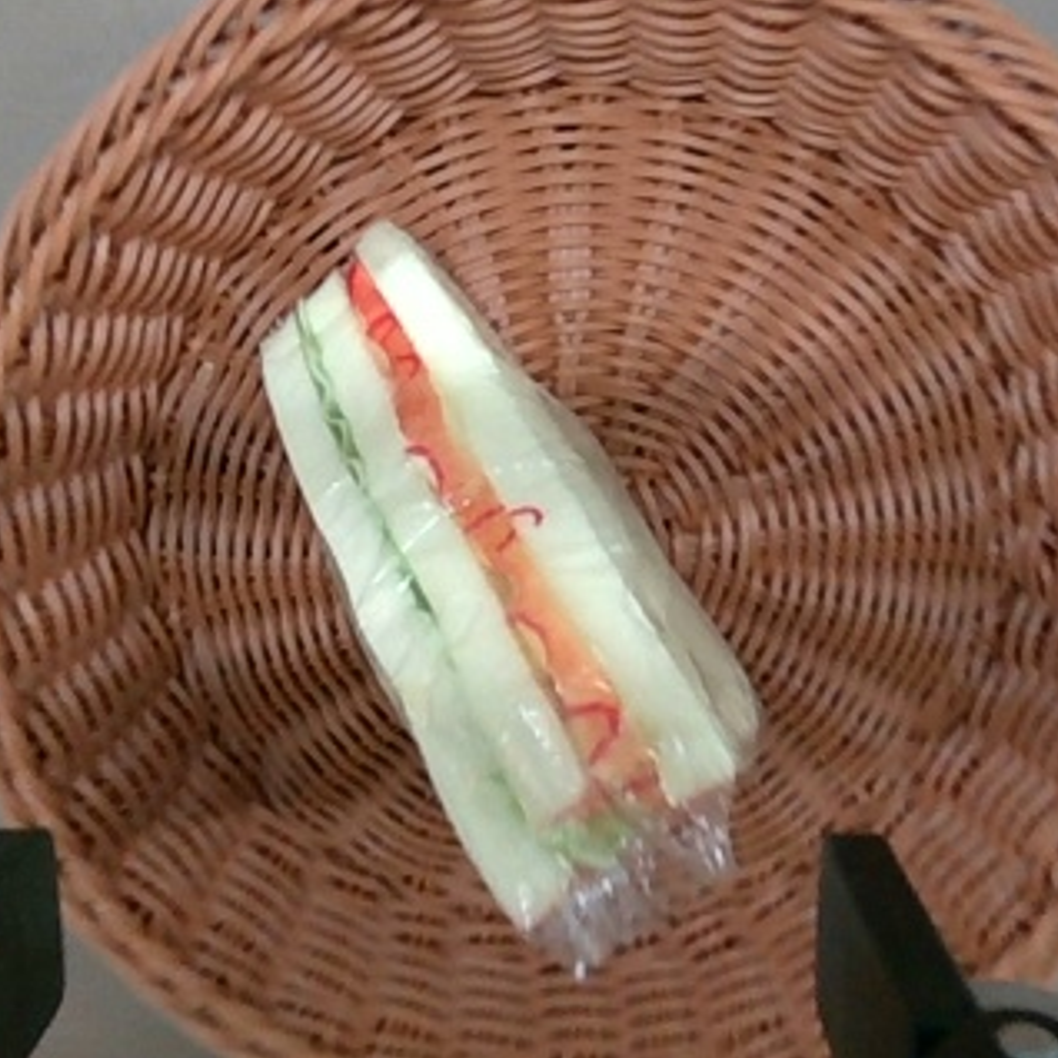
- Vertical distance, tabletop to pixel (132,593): 1.8 centimetres
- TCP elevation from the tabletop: 17.7 centimetres
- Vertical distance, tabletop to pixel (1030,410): 2.2 centimetres
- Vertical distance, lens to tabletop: 32.8 centimetres
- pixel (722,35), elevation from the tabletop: 3.6 centimetres
